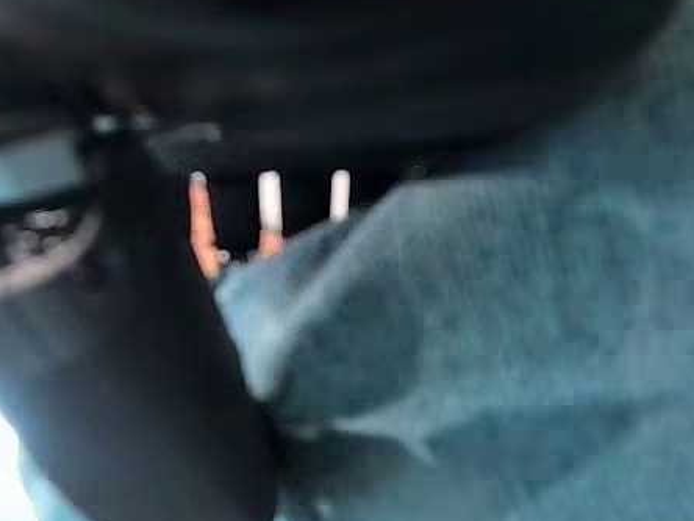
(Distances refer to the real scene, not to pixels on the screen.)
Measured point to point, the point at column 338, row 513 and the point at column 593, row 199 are three inches apart.
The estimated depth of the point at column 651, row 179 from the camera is three inches.
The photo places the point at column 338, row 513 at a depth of three inches.
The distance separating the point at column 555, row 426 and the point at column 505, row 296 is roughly one inch.
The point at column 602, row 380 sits three inches from the camera.
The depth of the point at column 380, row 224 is three inches.
